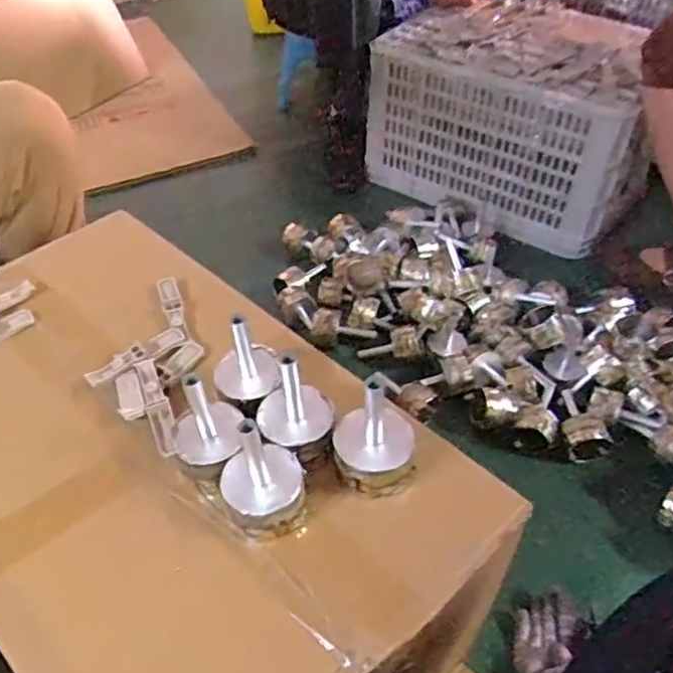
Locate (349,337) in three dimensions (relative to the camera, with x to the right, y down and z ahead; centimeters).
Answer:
(2.2, 0.3, 114.6)

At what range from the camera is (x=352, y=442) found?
504 millimetres

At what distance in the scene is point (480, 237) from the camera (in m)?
1.375

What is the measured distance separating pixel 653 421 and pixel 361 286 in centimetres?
51.1

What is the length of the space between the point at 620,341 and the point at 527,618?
18.56 inches

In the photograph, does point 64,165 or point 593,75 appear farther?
point 593,75

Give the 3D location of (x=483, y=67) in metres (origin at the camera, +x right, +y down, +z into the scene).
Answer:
(0.275, -0.505, 1.291)

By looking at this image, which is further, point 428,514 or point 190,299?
point 190,299

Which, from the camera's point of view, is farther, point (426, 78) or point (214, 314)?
point (426, 78)

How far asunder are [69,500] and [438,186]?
1.163 m

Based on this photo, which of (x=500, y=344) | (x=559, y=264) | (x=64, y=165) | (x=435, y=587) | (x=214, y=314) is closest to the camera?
(x=435, y=587)

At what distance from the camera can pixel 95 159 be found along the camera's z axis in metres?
2.003

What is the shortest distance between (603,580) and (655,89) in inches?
34.98

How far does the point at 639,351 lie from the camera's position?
40.96 inches

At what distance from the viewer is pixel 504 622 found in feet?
2.614

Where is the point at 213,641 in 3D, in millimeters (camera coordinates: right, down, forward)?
(-85, 212, 438)

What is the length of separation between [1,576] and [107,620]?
0.093 metres

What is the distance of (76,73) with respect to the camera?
185.7 centimetres

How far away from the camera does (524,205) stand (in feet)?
4.508

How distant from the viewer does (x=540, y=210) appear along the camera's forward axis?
1.353 m

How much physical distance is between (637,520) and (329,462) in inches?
21.49

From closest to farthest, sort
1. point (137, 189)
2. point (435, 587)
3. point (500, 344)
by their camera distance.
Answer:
point (435, 587), point (500, 344), point (137, 189)

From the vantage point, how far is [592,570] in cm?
85.9
